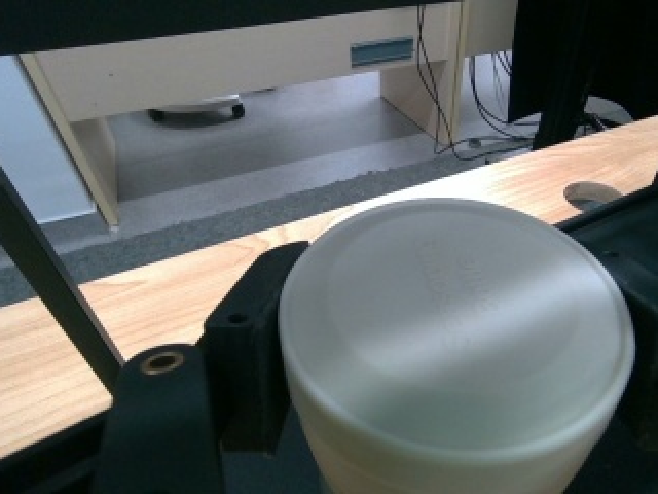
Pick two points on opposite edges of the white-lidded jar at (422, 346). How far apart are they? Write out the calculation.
Physical span ~ 5.5 cm
Opposite edges: (282, 346), (632, 346)
Apparent span = 632 - 282 = 350 px
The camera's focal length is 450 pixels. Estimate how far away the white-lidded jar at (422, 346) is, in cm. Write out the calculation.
Depth = focal length * physical span / apparent span = 450 * 5.5 / 350 = 7.1 cm
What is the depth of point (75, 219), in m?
1.427
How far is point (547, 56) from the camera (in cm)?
127.6
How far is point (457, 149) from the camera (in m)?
1.837
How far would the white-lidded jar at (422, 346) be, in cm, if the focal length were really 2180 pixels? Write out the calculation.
Depth = focal length * physical span / apparent span = 2180 * 5.5 / 350 = 34.3 cm
